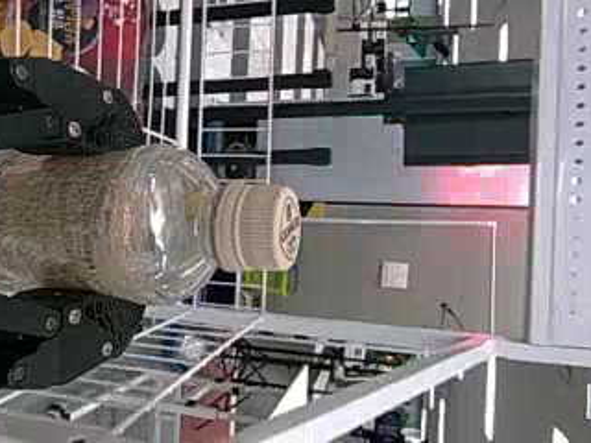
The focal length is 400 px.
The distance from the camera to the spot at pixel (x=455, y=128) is 1.27 m.
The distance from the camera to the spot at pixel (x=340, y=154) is 2.12 m.
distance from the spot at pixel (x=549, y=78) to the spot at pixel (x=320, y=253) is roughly 1.75 m
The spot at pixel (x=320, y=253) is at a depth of 2.07 m.
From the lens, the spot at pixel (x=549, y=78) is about 0.35 m away.
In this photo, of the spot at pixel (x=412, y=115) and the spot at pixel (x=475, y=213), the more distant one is the spot at pixel (x=475, y=213).
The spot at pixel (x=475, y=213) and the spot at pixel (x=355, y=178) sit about 0.60 m from each other.
